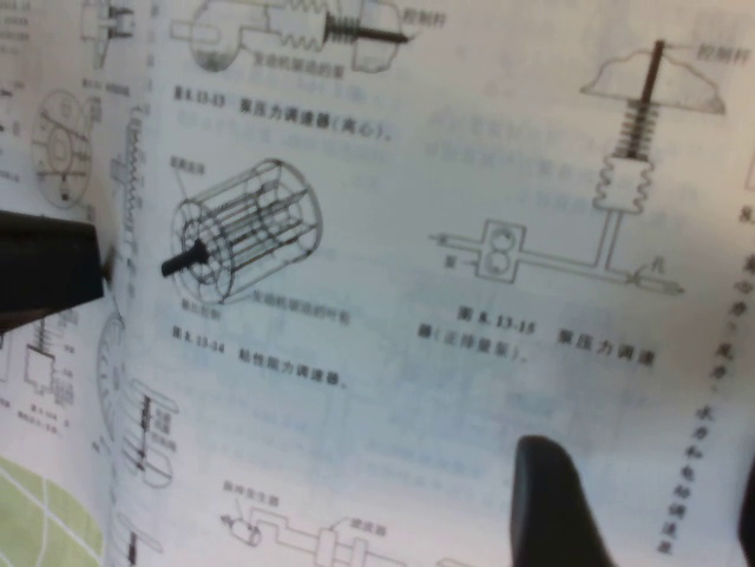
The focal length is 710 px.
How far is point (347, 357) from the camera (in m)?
0.133
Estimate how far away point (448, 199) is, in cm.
12.2
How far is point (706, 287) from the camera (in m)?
0.110
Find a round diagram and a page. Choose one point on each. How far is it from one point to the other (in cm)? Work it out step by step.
Round diagram: at (61, 147), depth ≈ 17.2 cm
Page: at (446, 230), depth ≈ 12.3 cm
Difference across the image ≈ 9.0 cm
Depth difference = 17.2 − 12.3 = 4.9 cm
Straight-line distance = √(difference across the image² + depth difference²) = √(9.0² + 4.9²) = 10.2 cm
